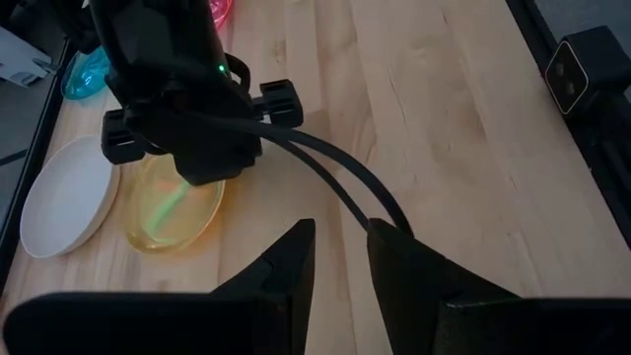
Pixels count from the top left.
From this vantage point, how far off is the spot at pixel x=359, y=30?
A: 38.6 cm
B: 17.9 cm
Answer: A
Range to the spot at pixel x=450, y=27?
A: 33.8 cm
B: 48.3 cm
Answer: A
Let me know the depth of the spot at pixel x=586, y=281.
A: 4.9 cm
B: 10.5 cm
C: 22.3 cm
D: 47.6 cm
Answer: C
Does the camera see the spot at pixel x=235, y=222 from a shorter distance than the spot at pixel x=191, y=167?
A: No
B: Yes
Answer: A
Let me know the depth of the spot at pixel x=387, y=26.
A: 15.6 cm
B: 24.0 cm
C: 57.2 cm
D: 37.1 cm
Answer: D
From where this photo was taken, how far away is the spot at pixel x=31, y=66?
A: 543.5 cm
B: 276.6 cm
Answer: B
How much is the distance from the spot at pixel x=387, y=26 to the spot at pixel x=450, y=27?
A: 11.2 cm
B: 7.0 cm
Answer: B
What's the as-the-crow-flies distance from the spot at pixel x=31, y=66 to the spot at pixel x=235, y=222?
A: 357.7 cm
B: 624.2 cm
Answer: A
